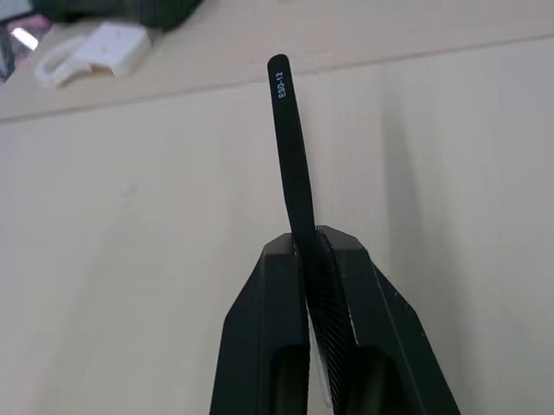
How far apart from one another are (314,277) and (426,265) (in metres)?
0.057

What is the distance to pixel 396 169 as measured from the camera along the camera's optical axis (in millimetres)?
146

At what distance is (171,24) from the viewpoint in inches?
11.60

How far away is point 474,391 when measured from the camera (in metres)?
0.097

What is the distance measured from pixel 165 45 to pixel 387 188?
239 mm

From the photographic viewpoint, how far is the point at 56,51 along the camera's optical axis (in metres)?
0.335

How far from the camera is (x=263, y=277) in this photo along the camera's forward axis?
0.070 metres

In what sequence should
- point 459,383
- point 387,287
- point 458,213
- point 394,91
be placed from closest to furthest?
1. point 387,287
2. point 459,383
3. point 458,213
4. point 394,91

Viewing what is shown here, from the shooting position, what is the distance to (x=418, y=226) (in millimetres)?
130

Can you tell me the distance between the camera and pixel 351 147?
0.160 metres

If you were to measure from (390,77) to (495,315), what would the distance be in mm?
124

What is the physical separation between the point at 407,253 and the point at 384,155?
48 millimetres

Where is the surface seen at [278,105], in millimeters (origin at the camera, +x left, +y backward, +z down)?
(0, -100, -30)

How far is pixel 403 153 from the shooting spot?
0.149 m

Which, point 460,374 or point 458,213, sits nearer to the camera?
point 460,374

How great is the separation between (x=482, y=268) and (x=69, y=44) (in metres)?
0.394

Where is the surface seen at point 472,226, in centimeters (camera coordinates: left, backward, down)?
(-7.1, -12.3, 0.7)

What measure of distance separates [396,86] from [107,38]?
10.87 inches

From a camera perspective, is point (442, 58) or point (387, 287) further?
point (442, 58)

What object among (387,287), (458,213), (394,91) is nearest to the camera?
(387,287)

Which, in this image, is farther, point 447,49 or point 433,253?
point 447,49

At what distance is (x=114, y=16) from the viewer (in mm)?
325

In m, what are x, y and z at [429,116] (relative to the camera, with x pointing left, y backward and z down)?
(-0.069, -0.155, -0.041)
